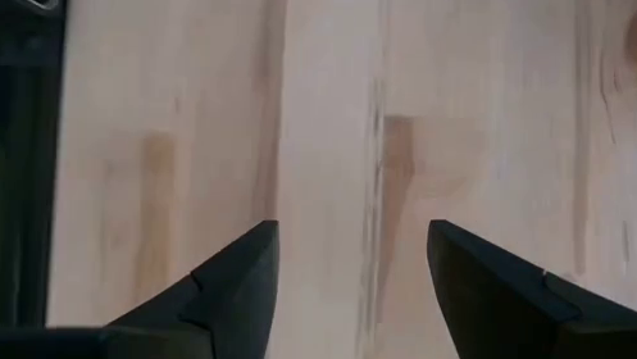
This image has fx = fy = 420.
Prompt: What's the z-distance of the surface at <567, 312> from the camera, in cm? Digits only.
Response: 6.1

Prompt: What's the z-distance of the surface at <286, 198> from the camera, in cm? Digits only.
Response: 17.7

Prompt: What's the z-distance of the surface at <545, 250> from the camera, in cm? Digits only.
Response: 17.6

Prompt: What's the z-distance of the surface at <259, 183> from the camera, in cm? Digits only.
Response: 17.7

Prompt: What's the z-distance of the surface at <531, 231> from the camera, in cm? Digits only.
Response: 17.6

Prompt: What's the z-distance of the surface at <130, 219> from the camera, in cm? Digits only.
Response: 17.8

